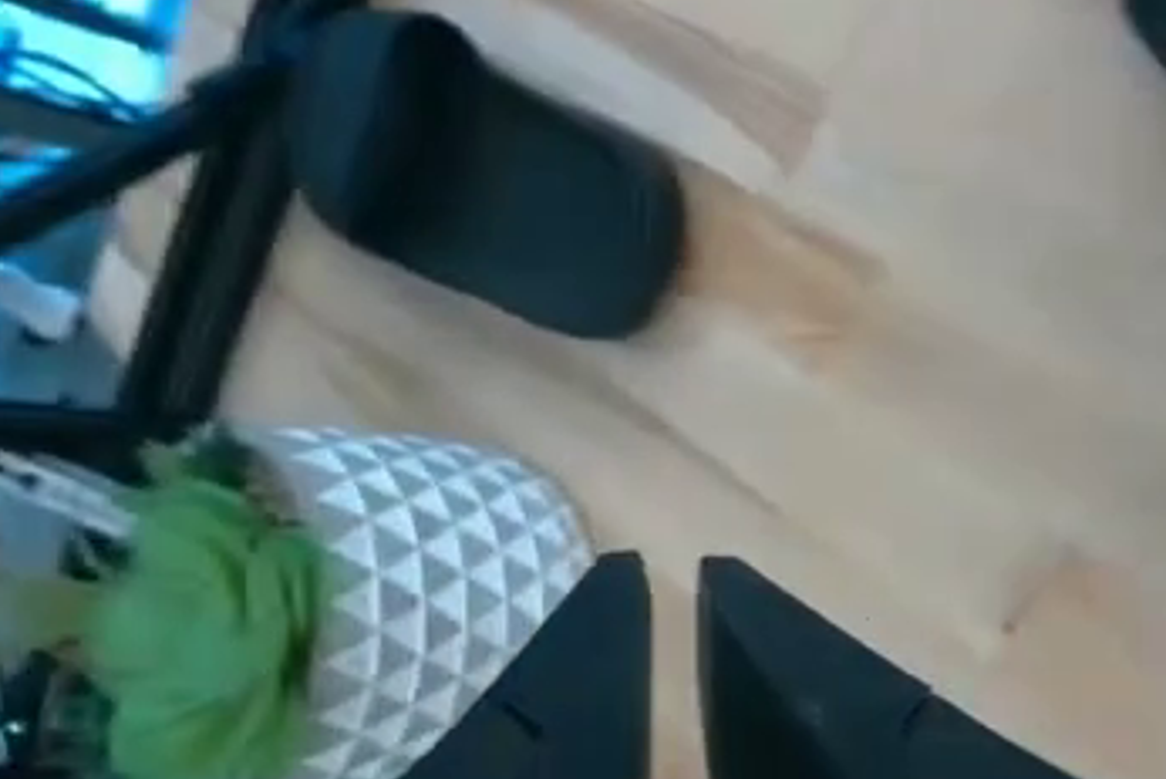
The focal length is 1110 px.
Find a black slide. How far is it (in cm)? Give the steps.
Location: (473, 180)
Edges: (423, 274), (534, 92)
Size in pixels = sqrt((534 - 423)^2 + (274 - 92)^2) = 213 px
Physical size: about 8.8 cm
Depth = focal length * physical size / size in pixels = 1110 * 8.8 / 213 = 45.9 cm
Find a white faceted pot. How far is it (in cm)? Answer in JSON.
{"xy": [443, 524], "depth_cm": 36.4}
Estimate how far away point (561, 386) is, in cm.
44.1
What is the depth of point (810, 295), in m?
0.37
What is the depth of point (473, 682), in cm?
36.3
